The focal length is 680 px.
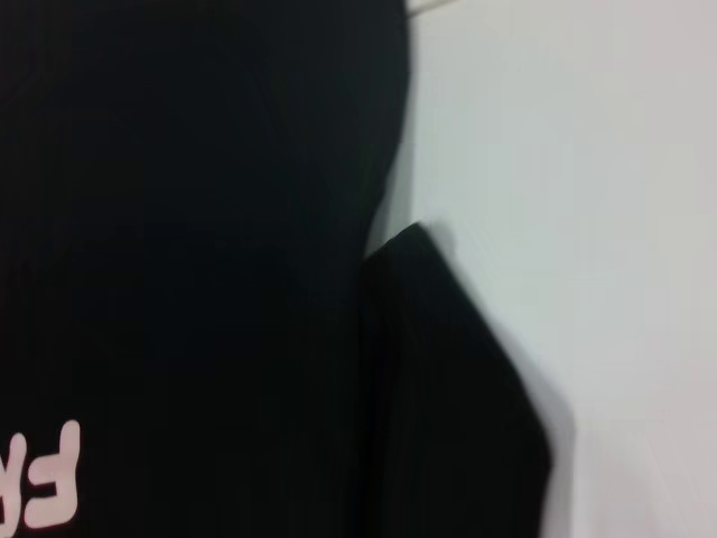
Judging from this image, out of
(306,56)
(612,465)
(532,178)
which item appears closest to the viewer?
(612,465)

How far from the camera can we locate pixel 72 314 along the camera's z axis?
367mm

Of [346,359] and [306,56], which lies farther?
[306,56]

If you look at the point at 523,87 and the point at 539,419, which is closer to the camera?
the point at 539,419

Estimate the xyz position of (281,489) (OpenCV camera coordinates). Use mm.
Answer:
(-34, 88, 275)

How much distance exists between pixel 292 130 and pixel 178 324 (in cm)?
11.1

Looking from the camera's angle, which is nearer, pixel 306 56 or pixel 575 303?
pixel 575 303

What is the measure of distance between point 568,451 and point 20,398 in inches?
11.14

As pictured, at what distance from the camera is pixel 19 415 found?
358 millimetres

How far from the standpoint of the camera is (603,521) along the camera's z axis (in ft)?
0.719

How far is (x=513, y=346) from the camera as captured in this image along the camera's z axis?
0.825ft

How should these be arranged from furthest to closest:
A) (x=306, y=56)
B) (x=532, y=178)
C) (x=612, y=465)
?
(x=306, y=56)
(x=532, y=178)
(x=612, y=465)

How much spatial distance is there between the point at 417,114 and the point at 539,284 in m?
0.102

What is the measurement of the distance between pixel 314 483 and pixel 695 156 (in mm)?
188

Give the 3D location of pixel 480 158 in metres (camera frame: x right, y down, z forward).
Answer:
(0.048, -0.047, 0.285)

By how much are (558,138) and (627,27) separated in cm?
5.3

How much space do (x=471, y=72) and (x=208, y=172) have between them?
14.4 centimetres

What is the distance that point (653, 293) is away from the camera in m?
0.236

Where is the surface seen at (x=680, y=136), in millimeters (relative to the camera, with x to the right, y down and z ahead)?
(115, -49, 250)

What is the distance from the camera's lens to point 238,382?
0.303 metres

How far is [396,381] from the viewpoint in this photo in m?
0.267

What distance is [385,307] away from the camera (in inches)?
11.06

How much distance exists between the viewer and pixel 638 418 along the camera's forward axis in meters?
0.225
